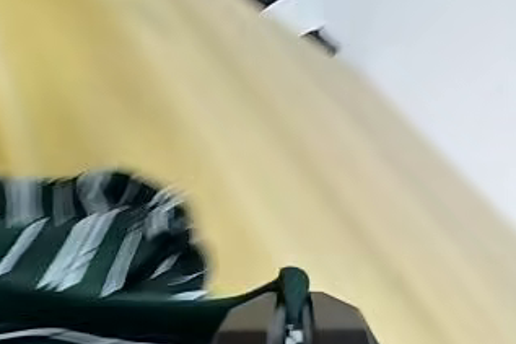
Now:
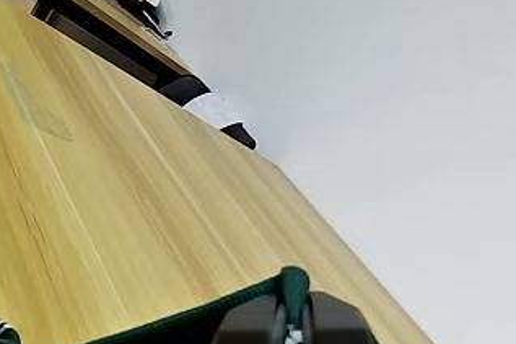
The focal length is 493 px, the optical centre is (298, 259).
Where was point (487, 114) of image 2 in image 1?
out of view
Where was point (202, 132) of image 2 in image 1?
[290, 36]
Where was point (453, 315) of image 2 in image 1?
out of view
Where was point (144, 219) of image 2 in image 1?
[256, 113]
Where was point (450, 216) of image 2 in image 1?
out of view
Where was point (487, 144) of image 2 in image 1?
out of view
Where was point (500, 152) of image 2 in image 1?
out of view
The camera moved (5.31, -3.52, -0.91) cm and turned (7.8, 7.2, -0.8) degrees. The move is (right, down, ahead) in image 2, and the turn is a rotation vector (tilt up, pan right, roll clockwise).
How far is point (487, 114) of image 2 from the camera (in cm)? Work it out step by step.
Same point in image 1: out of view, so can't triangulate
Depth by eye ≈ 84.0 cm
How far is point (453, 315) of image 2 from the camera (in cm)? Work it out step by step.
Same point in image 1: out of view, so can't triangulate
Depth by eye ≈ 82.3 cm
